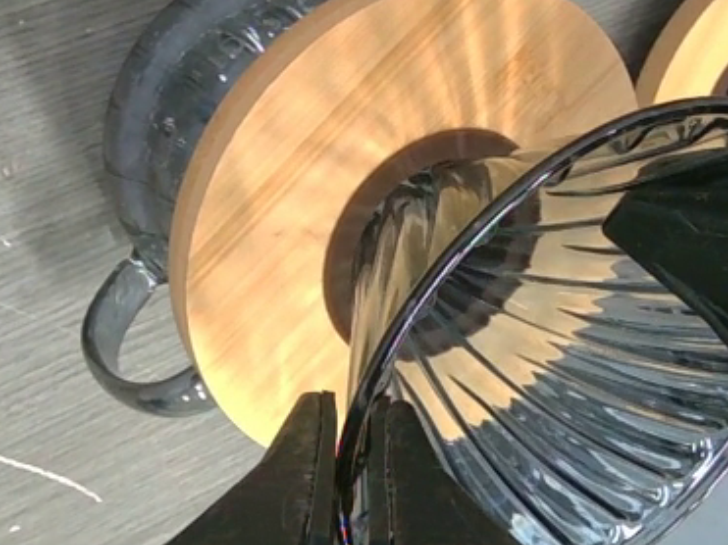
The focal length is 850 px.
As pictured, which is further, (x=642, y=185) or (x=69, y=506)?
(x=69, y=506)

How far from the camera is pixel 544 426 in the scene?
191mm

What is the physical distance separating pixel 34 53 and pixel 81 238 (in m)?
0.058

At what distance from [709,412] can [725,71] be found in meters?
0.194

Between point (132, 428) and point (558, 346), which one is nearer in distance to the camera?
point (558, 346)

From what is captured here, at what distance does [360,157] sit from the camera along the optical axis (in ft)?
0.558

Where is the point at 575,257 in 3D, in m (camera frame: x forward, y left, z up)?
(0.185, -0.046, 0.003)

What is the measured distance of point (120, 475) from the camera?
312 mm

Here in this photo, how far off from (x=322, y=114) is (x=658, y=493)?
113 millimetres

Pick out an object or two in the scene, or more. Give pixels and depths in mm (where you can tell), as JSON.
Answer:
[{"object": "round wooden collar", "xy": [312, 175], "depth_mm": 167}, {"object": "dark glass server", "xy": [183, 77]}, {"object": "ribbed glass cone", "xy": [566, 371]}]

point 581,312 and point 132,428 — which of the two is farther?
point 132,428

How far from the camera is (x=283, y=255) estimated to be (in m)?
0.172

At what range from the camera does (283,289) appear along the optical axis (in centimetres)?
17.6

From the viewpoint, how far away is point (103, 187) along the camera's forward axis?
26.0cm

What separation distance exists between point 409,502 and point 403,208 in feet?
0.279

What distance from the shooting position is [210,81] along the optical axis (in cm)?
21.3

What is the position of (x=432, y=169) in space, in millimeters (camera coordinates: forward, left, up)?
(179, -14, 21)

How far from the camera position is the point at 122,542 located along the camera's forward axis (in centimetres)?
32.8
